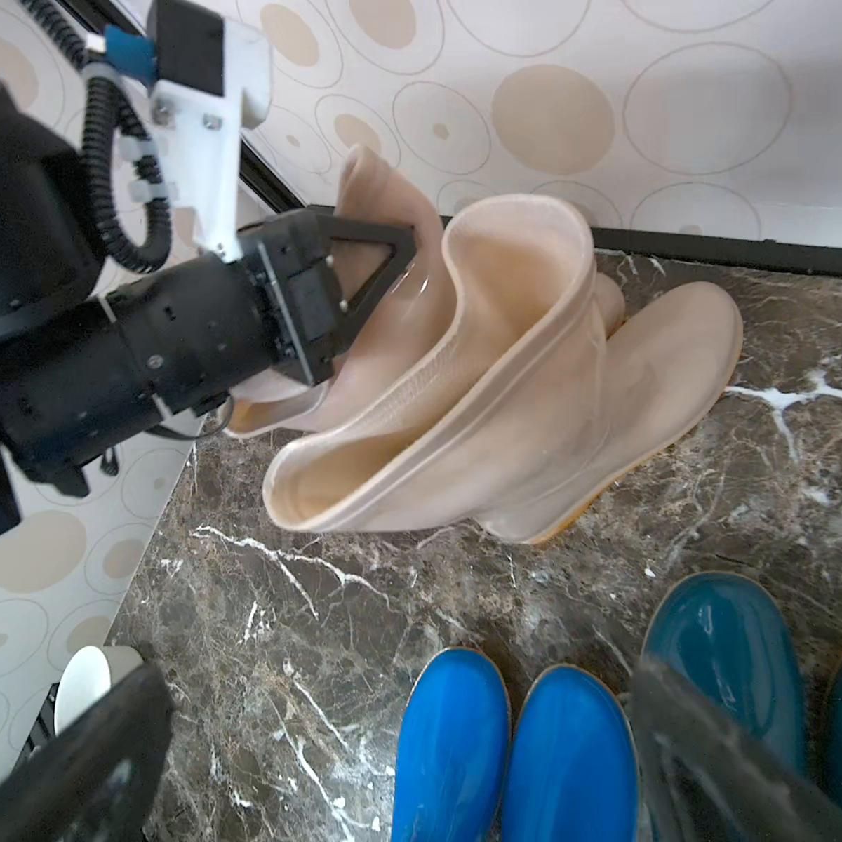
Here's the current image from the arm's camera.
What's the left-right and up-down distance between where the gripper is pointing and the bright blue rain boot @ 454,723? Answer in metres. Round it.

0.04 to the right / 0.25 down

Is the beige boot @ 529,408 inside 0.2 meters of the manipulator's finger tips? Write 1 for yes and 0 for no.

1

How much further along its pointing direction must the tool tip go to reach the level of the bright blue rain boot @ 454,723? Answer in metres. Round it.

0.15

